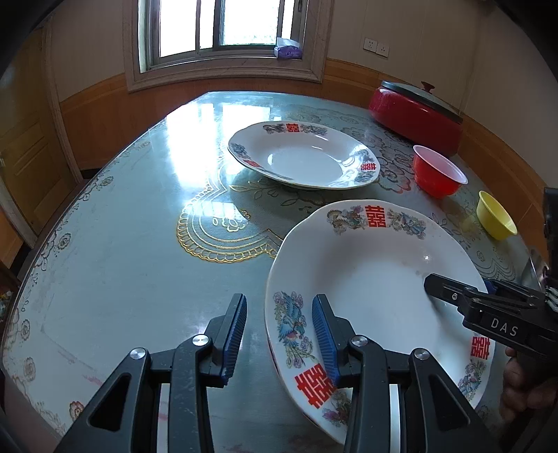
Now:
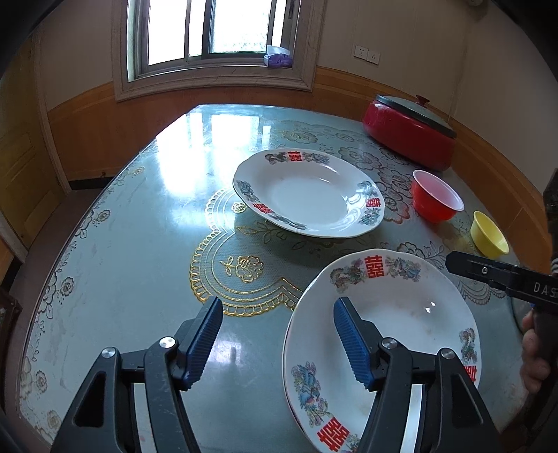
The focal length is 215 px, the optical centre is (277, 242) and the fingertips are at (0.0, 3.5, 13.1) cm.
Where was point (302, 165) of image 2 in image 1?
[300, 135]
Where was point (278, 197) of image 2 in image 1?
[272, 160]
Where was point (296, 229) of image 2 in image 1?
[284, 180]
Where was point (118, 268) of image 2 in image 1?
[112, 223]
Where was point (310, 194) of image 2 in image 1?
[305, 159]
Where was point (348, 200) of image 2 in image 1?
[342, 163]
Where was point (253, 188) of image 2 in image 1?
[247, 150]
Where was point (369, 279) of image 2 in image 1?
[369, 228]
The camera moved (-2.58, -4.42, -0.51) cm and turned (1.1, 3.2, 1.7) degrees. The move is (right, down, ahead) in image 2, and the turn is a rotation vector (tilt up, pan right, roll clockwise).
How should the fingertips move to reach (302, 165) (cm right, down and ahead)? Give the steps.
In image 1: (300, 135)
Lens distortion: too large to triangulate
Estimated depth: about 32.5 cm
Right of the camera: about 3.9 cm
Down from the camera: about -12.4 cm
Offset = (right, down, depth) - fingertips = (3.9, -12.4, 32.5) - (0.0, 3.5, 13.1) = (3.9, -15.9, 19.4) cm
Between the fingers? no
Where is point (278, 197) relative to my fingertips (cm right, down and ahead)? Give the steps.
In image 1: (272, 160)
Lens distortion: too large to triangulate
Estimated depth: about 29.0 cm
Right of the camera: about 0.1 cm
Down from the camera: about -6.3 cm
Offset = (right, down, depth) - fingertips = (0.1, -6.3, 29.0) - (0.0, 3.5, 13.1) = (0.1, -9.8, 15.9) cm
Between the fingers? no
